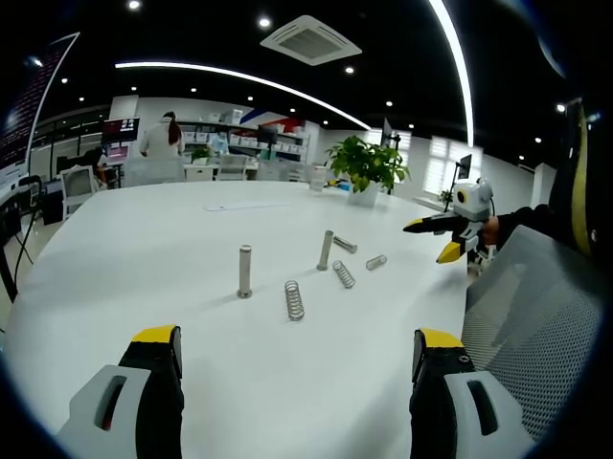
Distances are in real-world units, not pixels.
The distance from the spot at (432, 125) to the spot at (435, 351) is 609.3 centimetres.
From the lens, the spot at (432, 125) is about 404.7 centimetres away.
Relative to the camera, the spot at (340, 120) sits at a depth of 602.0 centimetres.
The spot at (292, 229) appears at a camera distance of 45.0 centimetres.
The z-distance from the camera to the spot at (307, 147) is 636.6 centimetres.
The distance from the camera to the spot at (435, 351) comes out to 7.0 centimetres.
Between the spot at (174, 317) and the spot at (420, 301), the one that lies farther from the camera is the spot at (420, 301).
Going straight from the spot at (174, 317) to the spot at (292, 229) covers 32.5 centimetres.
